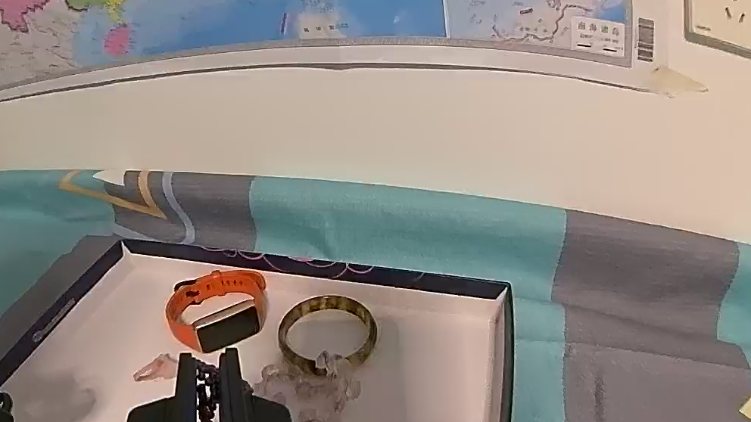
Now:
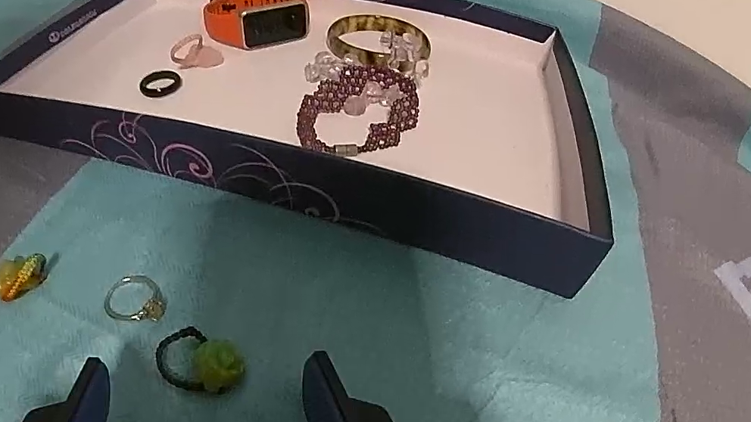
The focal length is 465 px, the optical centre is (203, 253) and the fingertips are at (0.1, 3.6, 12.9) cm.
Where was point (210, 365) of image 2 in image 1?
out of view
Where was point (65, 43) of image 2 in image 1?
[50, 338]
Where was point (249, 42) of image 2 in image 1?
[205, 348]
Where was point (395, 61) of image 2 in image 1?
[332, 373]
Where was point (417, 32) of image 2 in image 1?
[366, 315]
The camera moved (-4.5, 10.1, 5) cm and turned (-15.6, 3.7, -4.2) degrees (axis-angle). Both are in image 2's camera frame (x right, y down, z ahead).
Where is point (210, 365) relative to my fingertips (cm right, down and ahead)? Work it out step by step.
Same point in image 1: out of view, so can't triangulate
Depth by eye ≈ 12.8 cm
Right of the camera = (x − centre x) × depth ÷ focal length = (210 − 203) × 12.8 ÷ 465 = 0.2 cm
Down from the camera = (y − centre y) × depth ÷ focal length = (365 − 253) × 12.8 ÷ 465 = 3.1 cm
From the fingertips = (right, down, depth) − fingertips = (0.2, 3.1, 12.8) − (0.1, 3.6, 12.9) = (0.1, -0.5, -0.1) cm
Between the fingers? yes
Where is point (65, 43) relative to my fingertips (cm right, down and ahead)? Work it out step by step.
Same point in image 1: (50, 338)
Lens distortion: too large to triangulate
Depth by eye ≈ 26.9 cm
Right of the camera ≈ -8.9 cm
Down from the camera ≈ -13.5 cm
From the fingertips = (right, down, depth) − fingertips = (-8.9, -13.5, 26.9) − (0.1, 3.6, 12.9) = (-9.0, -17.1, 14.0) cm
Between the fingers? no
